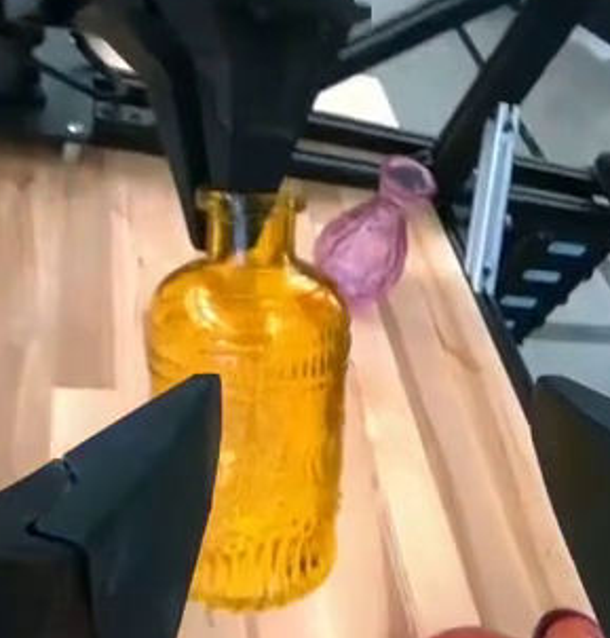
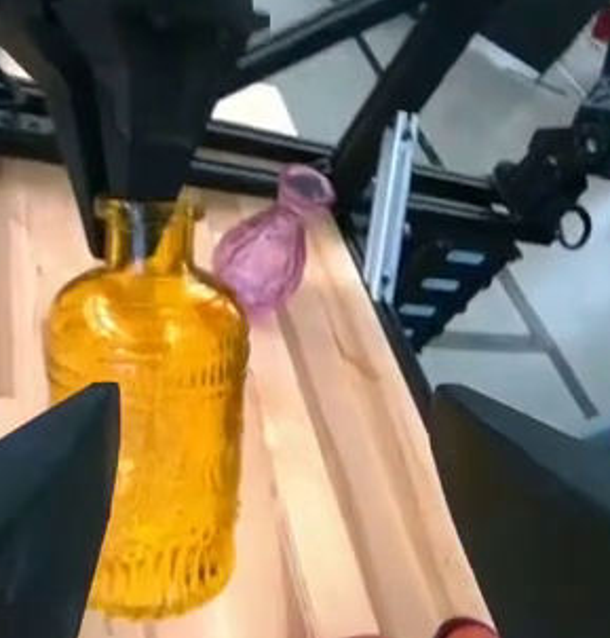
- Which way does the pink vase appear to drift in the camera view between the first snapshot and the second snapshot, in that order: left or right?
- Left.
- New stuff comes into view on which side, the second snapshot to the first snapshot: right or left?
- Left.
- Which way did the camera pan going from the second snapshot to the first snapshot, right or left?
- Left.
